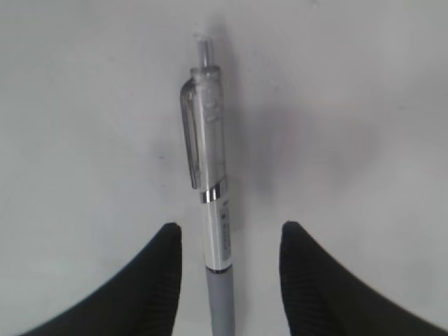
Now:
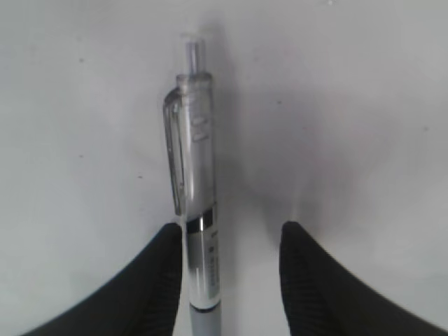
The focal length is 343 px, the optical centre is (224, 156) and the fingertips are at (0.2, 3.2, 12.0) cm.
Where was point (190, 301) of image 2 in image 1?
[206, 263]
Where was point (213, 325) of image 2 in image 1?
[227, 285]
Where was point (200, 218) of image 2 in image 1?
[213, 189]
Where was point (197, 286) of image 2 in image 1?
[211, 249]
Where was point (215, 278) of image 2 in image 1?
[227, 243]
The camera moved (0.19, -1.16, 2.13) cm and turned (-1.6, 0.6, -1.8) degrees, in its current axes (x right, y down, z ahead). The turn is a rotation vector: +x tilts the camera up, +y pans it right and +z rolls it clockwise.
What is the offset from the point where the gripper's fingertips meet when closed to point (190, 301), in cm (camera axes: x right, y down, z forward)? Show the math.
Same point in image 1: (206, 263)
Lens distortion: small
Corrected for the turn = (206, 263) rotated by (1.6, -0.6, 1.8) degrees = (199, 252)
Shift in y = 252 - 301 = -49 px
Pixels from centre = 252 - 156 = 96 px
Depth = (focal length · move down - pixels from centre · move ahead) / shift = (343 · (-1.16) - 96 · 2.13) / (-49) = (-397.88 - 204.48) / (-49) = -602.36 / (-49) = 12.3 cm
Right of the camera = (x - centre x) · depth / focal length = (190 - 224) · 12.3 / 343 = -1.2 cm
Down from the camera = (y - centre y) · depth / focal length = (301 - 156) · 12.3 / 343 = 5.2 cm
From the fingertips = (right, down, depth) - fingertips = (-1.2, 5.2, 12.3) - (0.2, 3.2, 12.0) = (-1.4, 2.0, 0.3) cm
Would the fingertips close on that exact spot? no
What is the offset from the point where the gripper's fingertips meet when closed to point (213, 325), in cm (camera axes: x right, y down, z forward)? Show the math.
Same point in image 1: (227, 285)
Lens distortion: small
Corrected for the turn = (227, 285) rotated by (1.6, -0.6, 1.8) degrees = (220, 274)
Shift in y = 274 - 325 = -51 px
Pixels from centre = 274 - 156 = 118 px
Depth = (focal length · move down - pixels from centre · move ahead) / shift = (343 · (-1.16) - 118 · 2.13) / (-51) = (-397.88 - 251.34) / (-51) = -649.22 / (-51) = 12.7 cm
Right of the camera = (x - centre x) · depth / focal length = (213 - 224) · 12.7 / 343 = -0.4 cm
Down from the camera = (y - centre y) · depth / focal length = (325 - 156) · 12.7 / 343 = 6.3 cm
From the fingertips = (right, down, depth) - fingertips = (-0.4, 6.3, 12.7) - (0.2, 3.2, 12.0) = (-0.6, 3.1, 0.7) cm
Would the fingertips close on that exact spot? no
